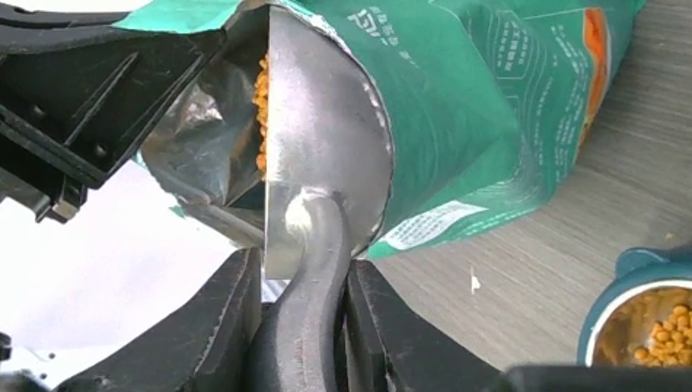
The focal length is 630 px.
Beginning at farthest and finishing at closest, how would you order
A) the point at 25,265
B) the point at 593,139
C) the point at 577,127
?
the point at 25,265
the point at 593,139
the point at 577,127

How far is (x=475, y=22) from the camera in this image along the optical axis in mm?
249

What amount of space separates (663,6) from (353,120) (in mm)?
378

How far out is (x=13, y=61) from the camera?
23.5cm

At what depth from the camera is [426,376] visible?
7.8 centimetres

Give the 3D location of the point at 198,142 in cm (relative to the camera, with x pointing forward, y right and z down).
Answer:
(26.8, -6.4, -2.3)

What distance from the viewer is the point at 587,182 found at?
0.48 metres

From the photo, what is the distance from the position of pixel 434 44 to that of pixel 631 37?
12.31 inches

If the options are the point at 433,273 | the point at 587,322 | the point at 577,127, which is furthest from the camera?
the point at 433,273

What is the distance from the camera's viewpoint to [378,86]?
0.18m

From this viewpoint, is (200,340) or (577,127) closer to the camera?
(200,340)

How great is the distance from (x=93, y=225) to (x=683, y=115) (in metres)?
0.64

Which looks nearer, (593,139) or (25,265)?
(593,139)

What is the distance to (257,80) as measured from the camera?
26.6 centimetres

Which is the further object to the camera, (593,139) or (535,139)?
(593,139)

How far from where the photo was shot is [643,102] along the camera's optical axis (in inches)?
17.92

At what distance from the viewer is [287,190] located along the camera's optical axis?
0.519 ft

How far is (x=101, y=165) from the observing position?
0.848 feet

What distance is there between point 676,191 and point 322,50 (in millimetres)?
340

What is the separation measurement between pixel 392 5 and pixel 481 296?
36.8 centimetres

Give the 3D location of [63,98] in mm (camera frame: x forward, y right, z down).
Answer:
(247, -114, -39)

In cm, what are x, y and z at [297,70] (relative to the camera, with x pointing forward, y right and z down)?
(16.8, -1.3, -3.3)

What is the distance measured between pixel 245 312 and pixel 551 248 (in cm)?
42.2
